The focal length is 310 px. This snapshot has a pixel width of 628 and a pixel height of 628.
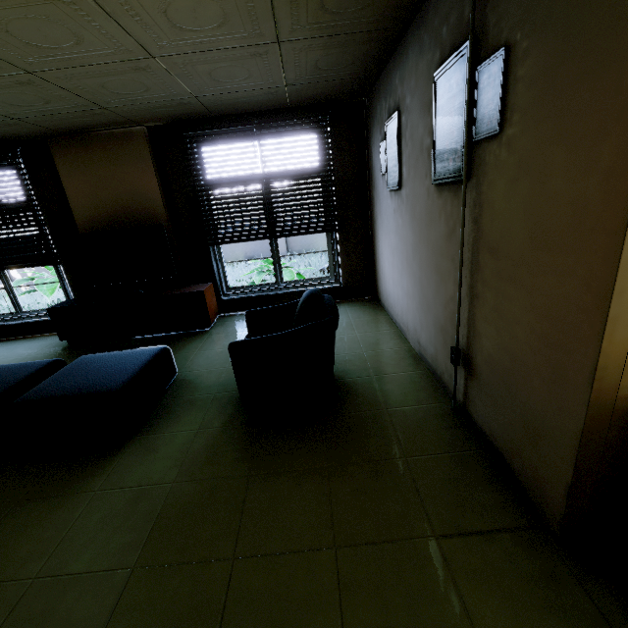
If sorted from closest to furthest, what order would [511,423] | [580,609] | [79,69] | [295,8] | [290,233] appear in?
[580,609] → [511,423] → [295,8] → [79,69] → [290,233]

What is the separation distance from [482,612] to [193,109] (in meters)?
4.99

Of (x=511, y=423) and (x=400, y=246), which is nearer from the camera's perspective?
(x=511, y=423)

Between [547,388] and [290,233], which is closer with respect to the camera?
[547,388]

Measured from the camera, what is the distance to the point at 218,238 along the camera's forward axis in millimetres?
4766

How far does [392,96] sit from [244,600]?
3.97 metres

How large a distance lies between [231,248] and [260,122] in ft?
23.4

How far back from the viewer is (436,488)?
1.78 metres

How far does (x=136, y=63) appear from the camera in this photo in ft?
8.39

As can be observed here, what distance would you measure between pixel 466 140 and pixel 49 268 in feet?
35.0

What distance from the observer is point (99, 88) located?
2.95m

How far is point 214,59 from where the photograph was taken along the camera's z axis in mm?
2646

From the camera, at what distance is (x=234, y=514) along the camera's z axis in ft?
5.78

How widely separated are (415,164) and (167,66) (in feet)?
7.46

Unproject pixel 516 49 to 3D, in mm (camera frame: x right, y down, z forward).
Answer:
(877, -1145, 1359)

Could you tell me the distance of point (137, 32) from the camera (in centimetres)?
215

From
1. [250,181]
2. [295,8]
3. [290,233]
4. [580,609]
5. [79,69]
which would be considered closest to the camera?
[580,609]

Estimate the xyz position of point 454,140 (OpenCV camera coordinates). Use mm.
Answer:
(872, -1073, 1945)

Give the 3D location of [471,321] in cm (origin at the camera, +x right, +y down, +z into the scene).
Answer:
(102, 5, 203)

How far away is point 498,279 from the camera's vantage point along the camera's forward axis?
168 cm

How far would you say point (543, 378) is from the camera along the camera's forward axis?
1.43 metres

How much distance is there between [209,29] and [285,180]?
234 centimetres
